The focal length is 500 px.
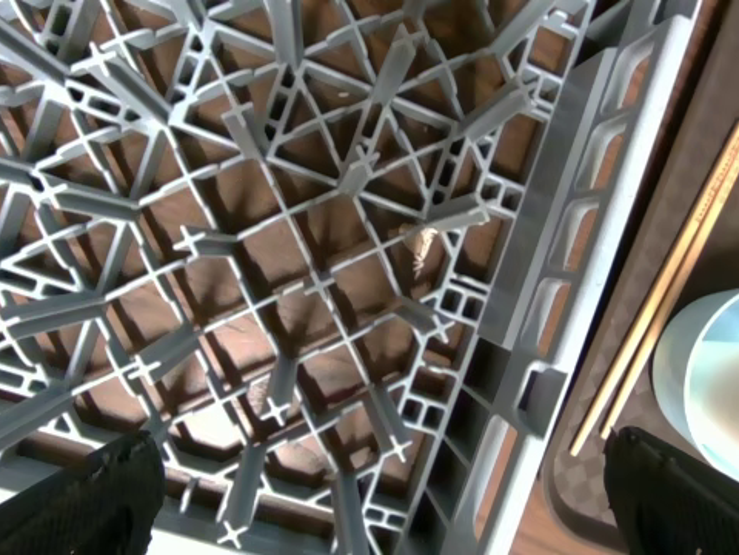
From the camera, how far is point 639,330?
1.037 feet

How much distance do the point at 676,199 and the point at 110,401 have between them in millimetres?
368

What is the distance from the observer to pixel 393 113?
11.16 inches

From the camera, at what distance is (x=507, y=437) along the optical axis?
24.7 cm

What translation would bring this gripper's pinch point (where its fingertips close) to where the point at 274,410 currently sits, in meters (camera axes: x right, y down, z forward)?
(-0.043, 0.025, 0.128)

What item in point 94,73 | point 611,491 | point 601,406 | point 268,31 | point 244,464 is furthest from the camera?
point 601,406

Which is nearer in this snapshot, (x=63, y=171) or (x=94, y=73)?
(x=94, y=73)

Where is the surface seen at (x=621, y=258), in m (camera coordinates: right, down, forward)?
(0.161, -0.012, 0.315)

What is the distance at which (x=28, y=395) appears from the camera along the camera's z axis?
0.879ft

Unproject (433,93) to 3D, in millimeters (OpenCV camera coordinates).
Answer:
(37, -108, 291)

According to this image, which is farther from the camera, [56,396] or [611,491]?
[56,396]

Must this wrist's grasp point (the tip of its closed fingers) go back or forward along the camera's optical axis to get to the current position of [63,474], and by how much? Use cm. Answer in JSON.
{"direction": "back", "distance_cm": 2.2}

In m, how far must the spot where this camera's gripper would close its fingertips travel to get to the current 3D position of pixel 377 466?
0.212

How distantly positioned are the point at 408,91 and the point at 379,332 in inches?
5.58

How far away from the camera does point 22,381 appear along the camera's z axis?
27.0 centimetres

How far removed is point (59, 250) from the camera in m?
0.261

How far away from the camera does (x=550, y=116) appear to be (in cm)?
29.4

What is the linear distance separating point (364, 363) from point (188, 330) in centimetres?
10.1

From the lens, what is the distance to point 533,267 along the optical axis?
255mm

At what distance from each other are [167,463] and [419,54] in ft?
0.893

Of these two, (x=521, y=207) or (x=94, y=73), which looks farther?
(x=521, y=207)

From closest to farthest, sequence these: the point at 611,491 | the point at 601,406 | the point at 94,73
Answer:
the point at 611,491 → the point at 94,73 → the point at 601,406

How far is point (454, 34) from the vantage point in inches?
11.49

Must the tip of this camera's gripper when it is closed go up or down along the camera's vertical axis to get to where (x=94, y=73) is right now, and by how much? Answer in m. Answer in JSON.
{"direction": "up", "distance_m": 0.113}

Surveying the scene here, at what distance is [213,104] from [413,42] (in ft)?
0.420

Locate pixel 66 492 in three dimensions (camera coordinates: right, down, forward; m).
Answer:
(-0.042, 0.030, 0.069)

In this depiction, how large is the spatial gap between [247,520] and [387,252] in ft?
0.523
